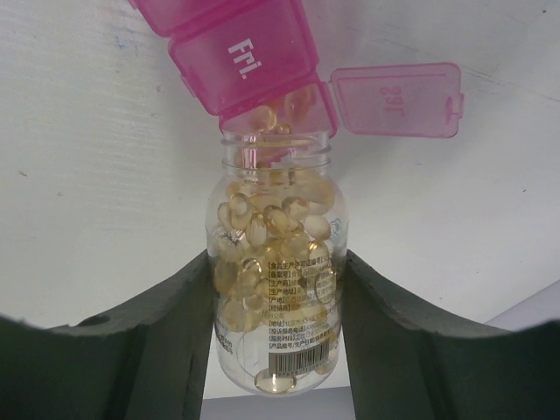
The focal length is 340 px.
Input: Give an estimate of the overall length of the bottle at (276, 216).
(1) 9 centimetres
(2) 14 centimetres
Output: (1) 9 centimetres
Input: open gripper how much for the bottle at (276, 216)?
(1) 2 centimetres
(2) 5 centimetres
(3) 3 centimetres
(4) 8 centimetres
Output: (2) 5 centimetres
